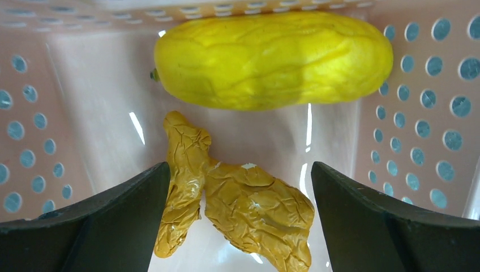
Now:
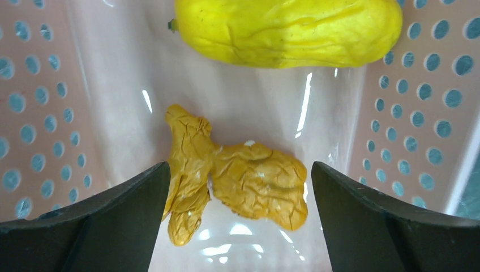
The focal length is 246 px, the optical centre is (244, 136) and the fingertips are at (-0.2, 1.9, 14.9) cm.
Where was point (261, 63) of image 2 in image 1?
[246, 109]
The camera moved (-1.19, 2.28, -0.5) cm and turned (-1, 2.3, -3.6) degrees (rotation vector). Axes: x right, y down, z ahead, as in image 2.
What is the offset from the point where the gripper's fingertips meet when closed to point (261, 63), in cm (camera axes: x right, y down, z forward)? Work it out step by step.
Same point in image 1: (246, 109)
Lens distortion: small
With the camera's turn undone = (246, 109) rotated by (1, -2.3, 3.6) degrees = (238, 105)
Parallax in y = 105 - 63 = 42 px
Pixels from centre = 105 - 136 = -31 px
Depth = (focal length * move down - pixels from centre * move ahead) / parallax = (246 * 2.28 - (-31) * (-0.5)) / 42 = (560.88 - 15.5) / 42 = 545.38 / 42 = 13.0 cm
Right of the camera = (x - centre x) * depth / focal length = (261 - 244) * 13.0 / 246 = 0.9 cm
Down from the camera = (y - centre y) * depth / focal length = (63 - 136) * 13.0 / 246 = -3.9 cm
Offset = (right, down, depth) - fingertips = (0.9, -3.9, 13.0) - (-0.2, 1.9, 14.9) = (1.1, -5.8, -1.9) cm
Would the fingertips close on that exact spot? no
